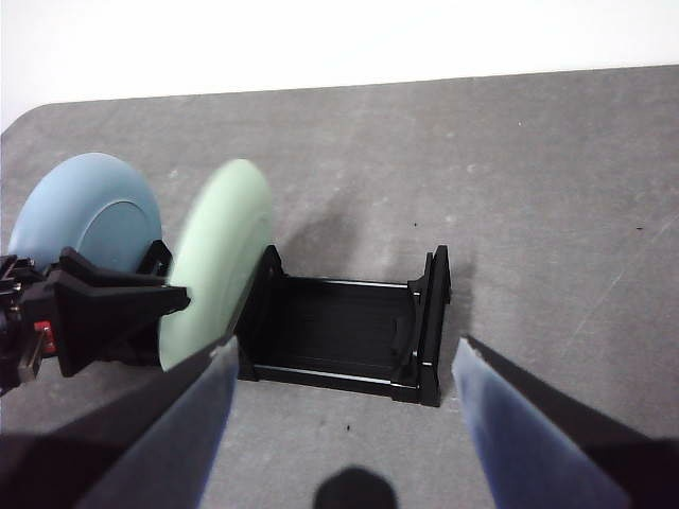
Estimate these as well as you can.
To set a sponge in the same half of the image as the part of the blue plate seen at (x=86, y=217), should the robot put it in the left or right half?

Left.

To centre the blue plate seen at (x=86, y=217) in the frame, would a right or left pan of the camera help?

Left.

